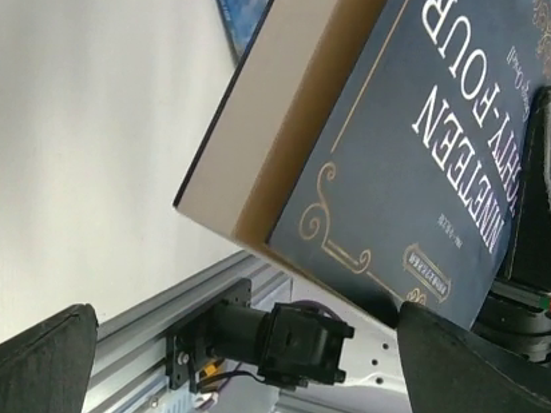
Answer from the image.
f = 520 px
left or right the dark blue book at [396, 217]: right
tool tip to the dark blue book at [396, 217] along axis: 1.4cm
